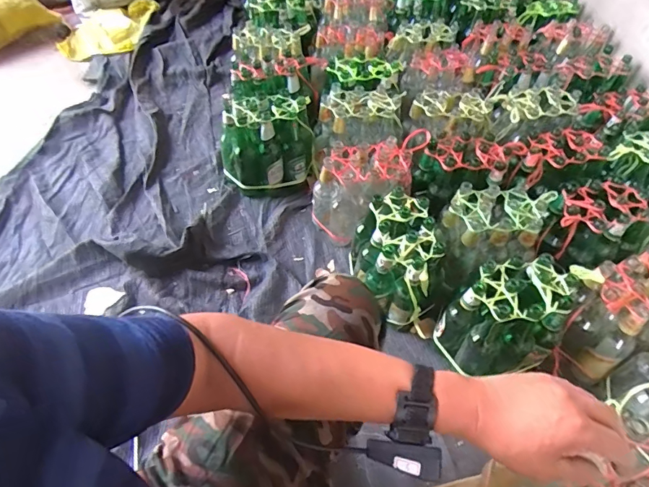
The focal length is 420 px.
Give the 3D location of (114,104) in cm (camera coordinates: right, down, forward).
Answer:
(-72.0, -47.7, 143.7)

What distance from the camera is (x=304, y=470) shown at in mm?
469

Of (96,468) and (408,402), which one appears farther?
(408,402)

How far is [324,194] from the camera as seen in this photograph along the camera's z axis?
1148 mm

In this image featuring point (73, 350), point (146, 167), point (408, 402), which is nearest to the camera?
point (73, 350)

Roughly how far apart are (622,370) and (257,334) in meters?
0.918

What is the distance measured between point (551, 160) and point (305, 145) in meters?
0.687

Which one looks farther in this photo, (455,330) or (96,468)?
(455,330)

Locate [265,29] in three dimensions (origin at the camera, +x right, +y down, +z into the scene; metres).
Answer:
(-0.213, -0.770, 1.500)

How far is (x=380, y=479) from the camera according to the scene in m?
0.870

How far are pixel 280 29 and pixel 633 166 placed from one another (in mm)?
1227

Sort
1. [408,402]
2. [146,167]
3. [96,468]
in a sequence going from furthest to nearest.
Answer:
[146,167] → [408,402] → [96,468]

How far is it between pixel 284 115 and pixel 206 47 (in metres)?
0.748

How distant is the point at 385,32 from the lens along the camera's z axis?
1.535 meters

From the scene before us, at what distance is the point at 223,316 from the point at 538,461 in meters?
0.317

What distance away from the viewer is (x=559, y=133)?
3.878 ft

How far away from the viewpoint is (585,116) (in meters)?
1.277

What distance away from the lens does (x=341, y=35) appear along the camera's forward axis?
1532mm

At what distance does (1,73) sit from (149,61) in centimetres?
44.6

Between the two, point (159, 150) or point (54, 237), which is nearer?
point (54, 237)

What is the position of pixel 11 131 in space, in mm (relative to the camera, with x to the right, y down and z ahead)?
(-938, -337, 1264)

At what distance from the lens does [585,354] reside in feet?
3.152

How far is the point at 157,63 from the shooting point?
5.020ft
